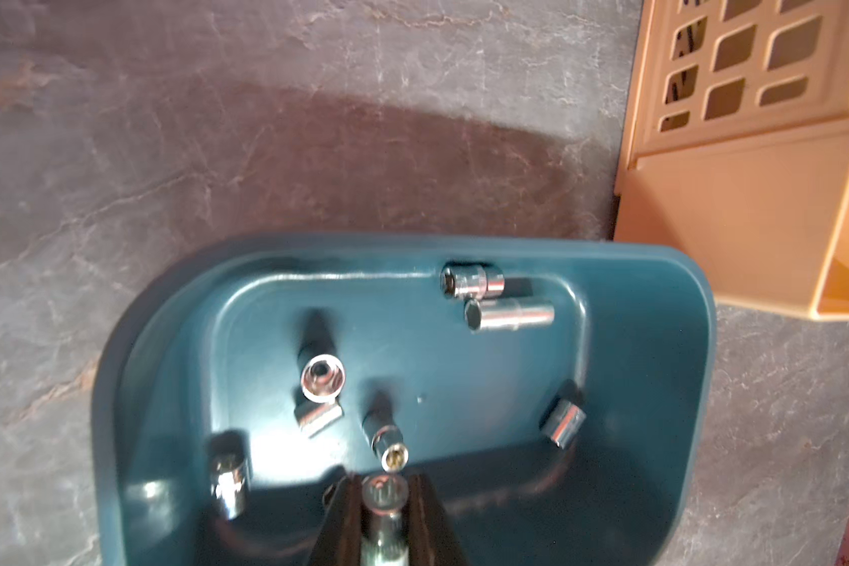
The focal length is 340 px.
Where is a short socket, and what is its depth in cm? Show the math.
Location: (477, 282)
Edges: (440, 281), (504, 281)
Size in pixels = 504 - 440 = 64 px
True size ≈ 3.3 cm
Depth = focal length · true size / size in pixels = 340 · 3.3 / 64 = 17.5 cm
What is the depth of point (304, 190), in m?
0.15
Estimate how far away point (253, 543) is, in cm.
16.8
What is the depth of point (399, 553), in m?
0.09
